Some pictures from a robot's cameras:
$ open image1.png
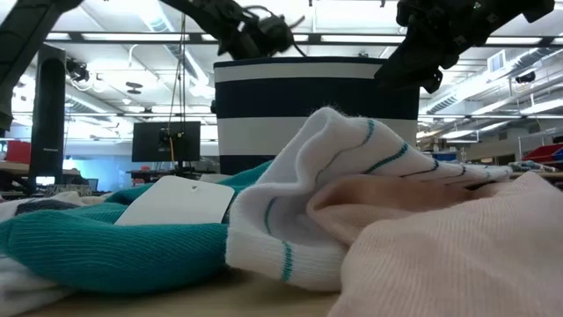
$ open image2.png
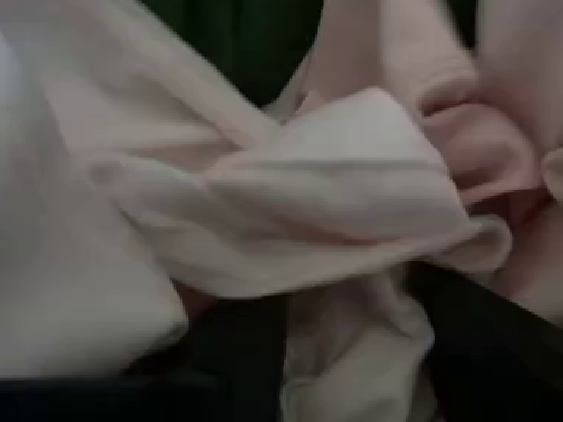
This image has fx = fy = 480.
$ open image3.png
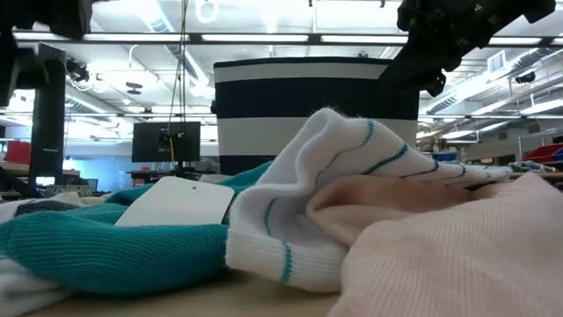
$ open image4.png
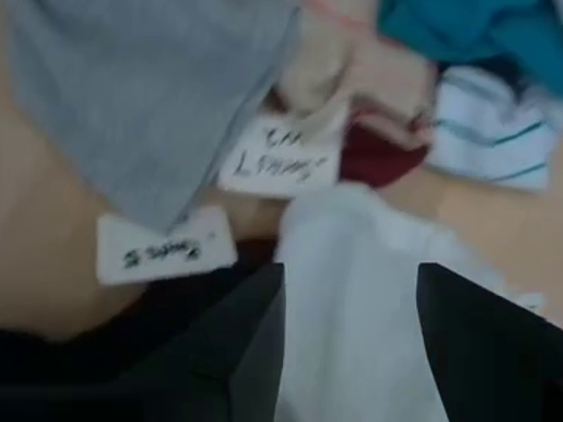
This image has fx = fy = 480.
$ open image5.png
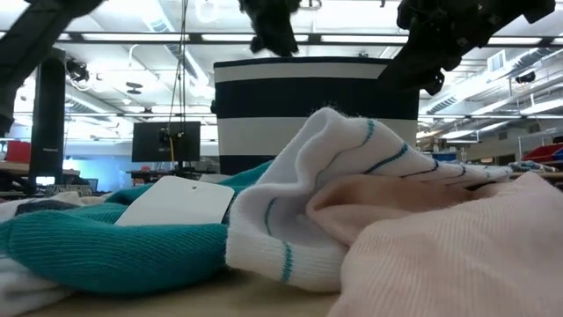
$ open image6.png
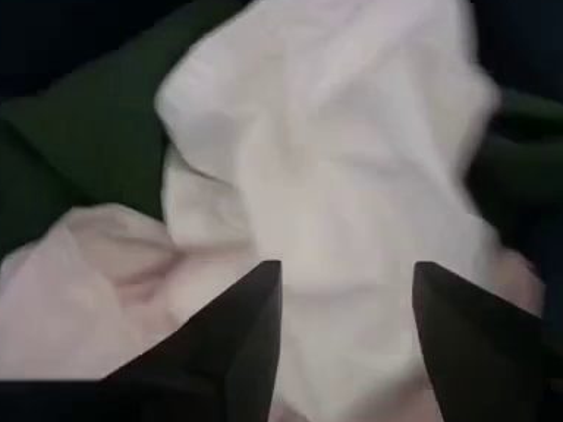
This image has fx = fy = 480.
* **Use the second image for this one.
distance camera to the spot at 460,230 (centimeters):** 9.0
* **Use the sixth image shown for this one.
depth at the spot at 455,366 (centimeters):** 8.4
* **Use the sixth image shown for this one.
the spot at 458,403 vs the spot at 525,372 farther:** spot at 458,403
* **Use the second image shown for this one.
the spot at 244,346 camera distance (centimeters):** 6.7
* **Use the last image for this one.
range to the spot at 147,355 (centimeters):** 6.5
